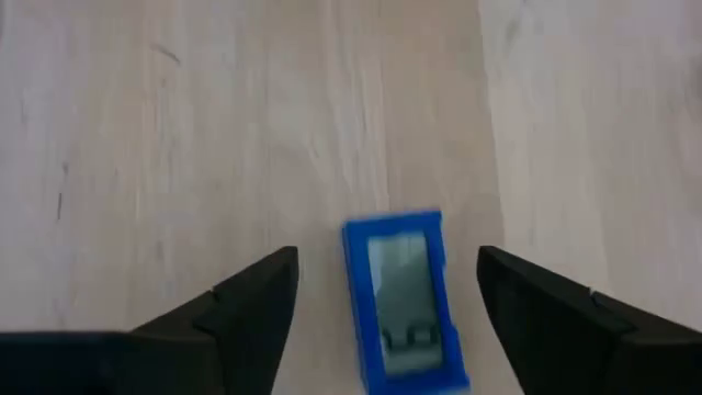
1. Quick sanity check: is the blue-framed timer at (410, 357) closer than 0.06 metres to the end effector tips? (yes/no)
Yes
